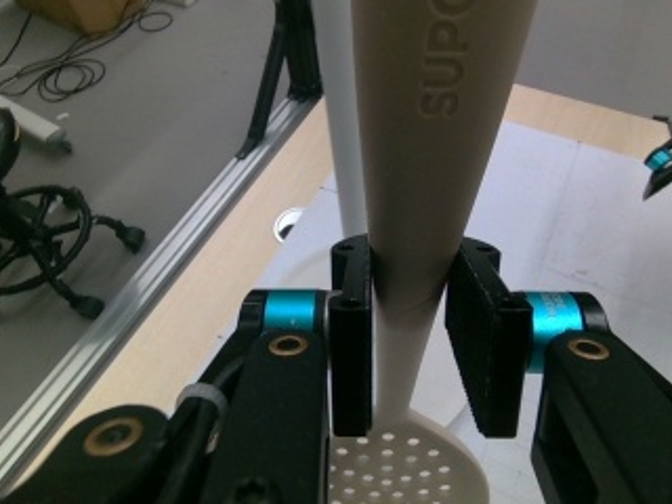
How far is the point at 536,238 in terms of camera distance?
0.467 m

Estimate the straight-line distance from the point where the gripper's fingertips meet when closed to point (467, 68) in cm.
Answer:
6.2

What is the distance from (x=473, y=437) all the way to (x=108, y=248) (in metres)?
1.207

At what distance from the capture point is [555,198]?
0.493 m

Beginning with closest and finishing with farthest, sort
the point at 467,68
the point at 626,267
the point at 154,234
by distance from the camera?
the point at 467,68
the point at 626,267
the point at 154,234

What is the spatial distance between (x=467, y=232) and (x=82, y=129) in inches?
59.87

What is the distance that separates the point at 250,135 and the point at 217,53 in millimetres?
534

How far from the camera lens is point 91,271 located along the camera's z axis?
1267 millimetres

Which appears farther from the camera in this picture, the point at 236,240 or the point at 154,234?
the point at 154,234

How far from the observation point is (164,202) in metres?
1.377

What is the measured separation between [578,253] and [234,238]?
370 millimetres

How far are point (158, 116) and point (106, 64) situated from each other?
40.2cm

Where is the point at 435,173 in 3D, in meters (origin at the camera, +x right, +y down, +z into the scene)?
(0.017, -0.013, 0.076)

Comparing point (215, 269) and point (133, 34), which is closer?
point (215, 269)

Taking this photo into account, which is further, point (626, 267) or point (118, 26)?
point (118, 26)

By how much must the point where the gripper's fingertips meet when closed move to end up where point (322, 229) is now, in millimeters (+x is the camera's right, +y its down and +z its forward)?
(-32, -31, 382)

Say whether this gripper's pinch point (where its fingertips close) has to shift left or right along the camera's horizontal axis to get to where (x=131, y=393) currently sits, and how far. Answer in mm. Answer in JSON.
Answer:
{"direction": "left", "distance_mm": 201}

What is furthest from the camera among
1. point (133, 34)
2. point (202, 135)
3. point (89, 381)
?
point (133, 34)

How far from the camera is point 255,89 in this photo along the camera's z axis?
1.630 meters

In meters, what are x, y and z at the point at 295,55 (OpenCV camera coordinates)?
(-0.126, -0.615, 1.436)

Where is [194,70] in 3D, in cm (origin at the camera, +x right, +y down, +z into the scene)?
(-51.9, -66.8, 171.1)

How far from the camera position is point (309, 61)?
57.61 inches

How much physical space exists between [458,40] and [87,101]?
1887 millimetres

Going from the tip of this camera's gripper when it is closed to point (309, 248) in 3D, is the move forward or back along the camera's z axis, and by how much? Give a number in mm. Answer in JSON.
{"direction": "forward", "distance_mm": 371}

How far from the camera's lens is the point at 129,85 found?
1.688 m

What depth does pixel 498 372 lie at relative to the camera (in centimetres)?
7.4

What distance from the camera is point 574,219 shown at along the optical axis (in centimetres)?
47.6
